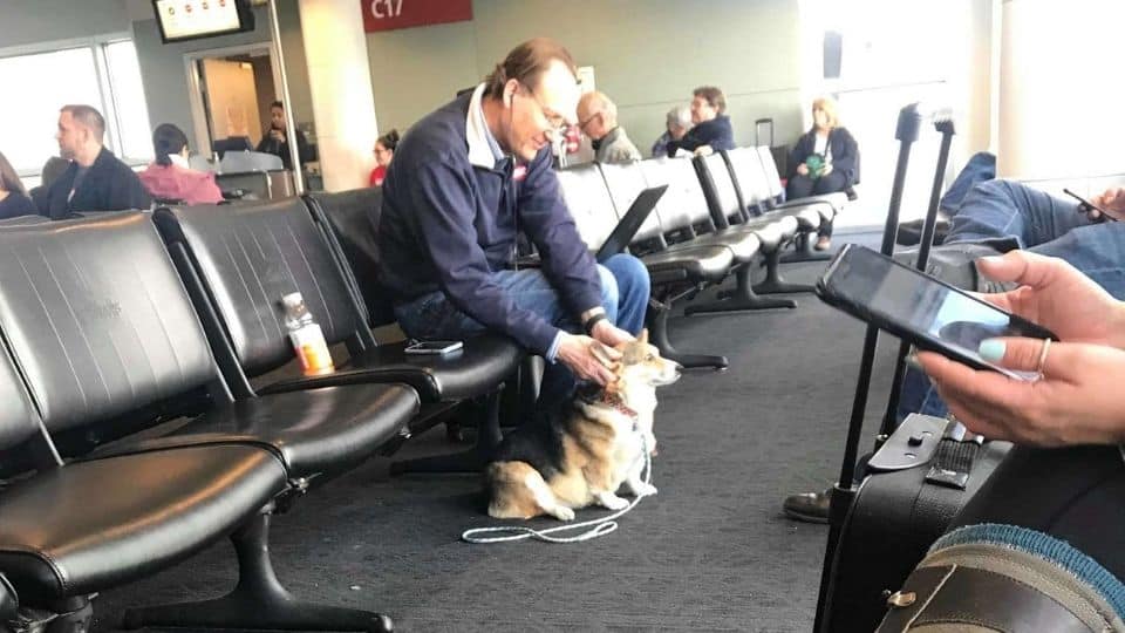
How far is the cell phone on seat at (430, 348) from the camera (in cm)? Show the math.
Edges: (404, 348), (463, 348)
Real size parallel to the image plane ~ 16.8 cm
Apparent size = 463 - 404 = 59 px
Focal length ~ 930 px
Distance from the camera = focal length * real size / apparent size = 930 * 16.8 / 59 = 264.8 cm
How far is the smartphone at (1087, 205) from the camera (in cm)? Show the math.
Edges: (1063, 192), (1118, 221)
Real size parallel to the image plane ~ 15.9 cm
Apparent size = sqrt((1118 - 1063)**2 + (221 - 192)**2) = 62 px
Distance from the camera = focal length * real size / apparent size = 930 * 15.9 / 62 = 238.5 cm
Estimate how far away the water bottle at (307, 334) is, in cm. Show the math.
Edges: (290, 293), (321, 376)
Real size parallel to the image plane ~ 24.8 cm
Apparent size = sqrt((321 - 290)**2 + (376 - 293)**2) = 89 px
Distance from the camera = focal length * real size / apparent size = 930 * 24.8 / 89 = 259.1 cm
